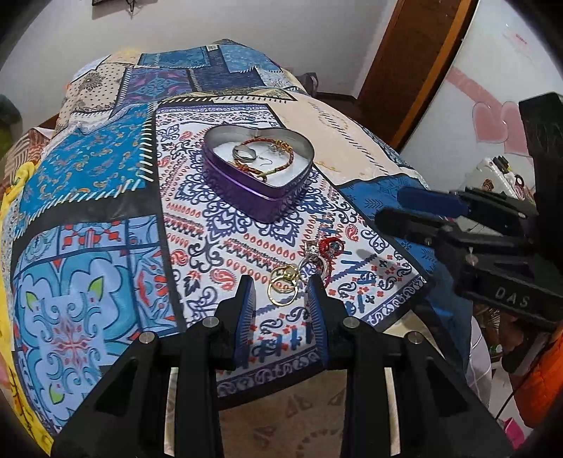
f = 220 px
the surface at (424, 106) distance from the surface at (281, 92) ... 38.1 inches.
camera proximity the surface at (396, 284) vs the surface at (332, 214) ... The surface at (396, 284).
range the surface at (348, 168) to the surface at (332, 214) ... 4.0 inches.
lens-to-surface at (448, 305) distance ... 4.6 inches.
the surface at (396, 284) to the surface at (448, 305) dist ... 1.9 inches.
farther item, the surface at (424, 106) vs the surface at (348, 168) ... The surface at (424, 106).
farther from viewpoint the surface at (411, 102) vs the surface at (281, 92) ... The surface at (411, 102).
